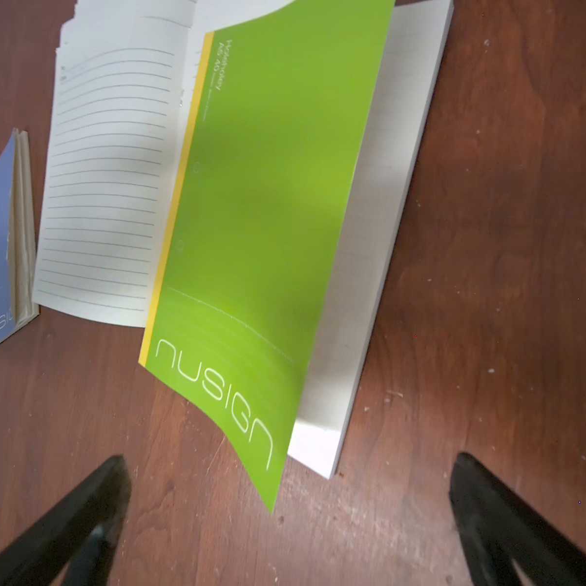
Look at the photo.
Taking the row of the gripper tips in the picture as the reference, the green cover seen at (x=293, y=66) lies above it.
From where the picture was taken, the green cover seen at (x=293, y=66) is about 0.165 m away.
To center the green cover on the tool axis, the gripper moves 0.002 m left and 0.108 m up.
